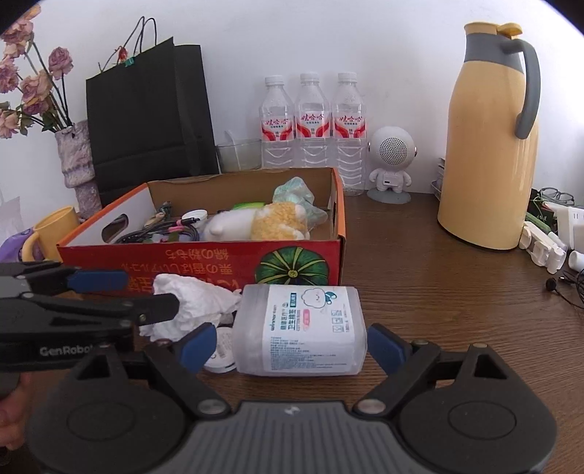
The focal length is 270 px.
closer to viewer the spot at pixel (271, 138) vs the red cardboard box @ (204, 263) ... the red cardboard box @ (204, 263)
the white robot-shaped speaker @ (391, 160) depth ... 411 millimeters
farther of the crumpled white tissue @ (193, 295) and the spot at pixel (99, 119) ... the spot at pixel (99, 119)
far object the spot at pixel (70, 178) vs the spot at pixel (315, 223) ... the spot at pixel (70, 178)
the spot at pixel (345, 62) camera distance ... 386 millimeters
